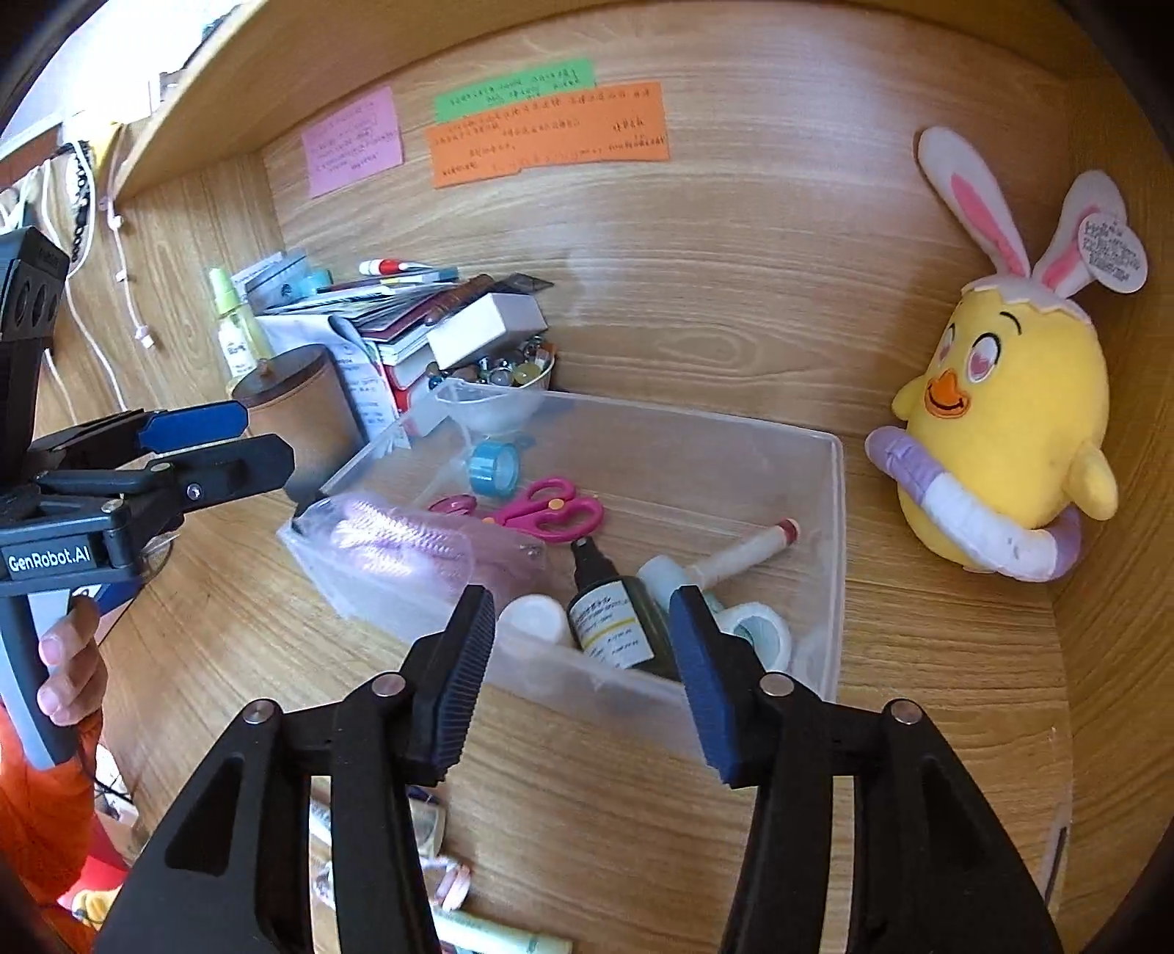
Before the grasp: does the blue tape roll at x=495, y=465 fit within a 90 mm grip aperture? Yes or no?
yes

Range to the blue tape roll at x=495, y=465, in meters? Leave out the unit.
0.29

